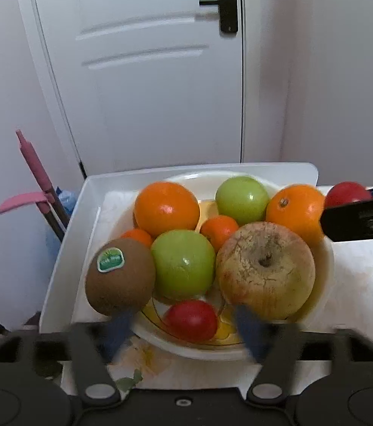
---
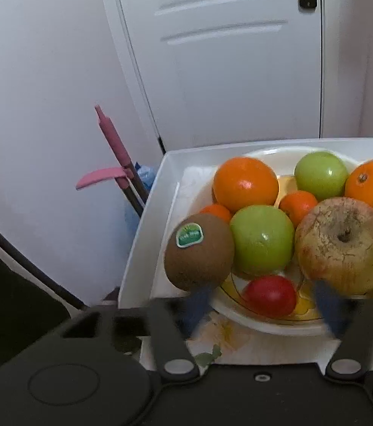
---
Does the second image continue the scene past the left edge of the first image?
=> yes
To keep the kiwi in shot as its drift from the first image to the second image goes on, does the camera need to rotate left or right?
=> right
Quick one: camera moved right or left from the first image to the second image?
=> left
